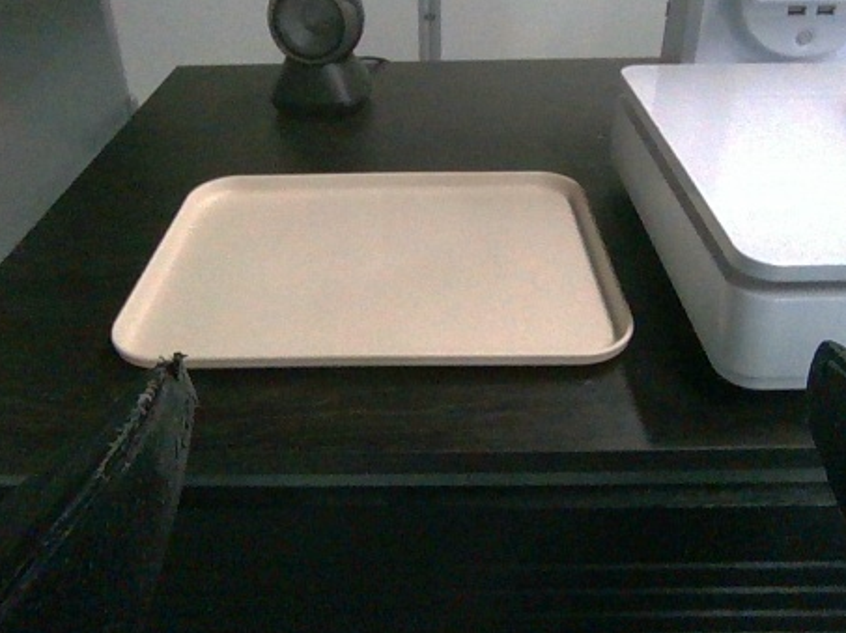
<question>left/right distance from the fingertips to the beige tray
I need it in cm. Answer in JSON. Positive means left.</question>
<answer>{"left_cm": 10.3}</answer>
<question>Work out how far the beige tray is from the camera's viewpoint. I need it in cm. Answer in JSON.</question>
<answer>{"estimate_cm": 50.4}</answer>
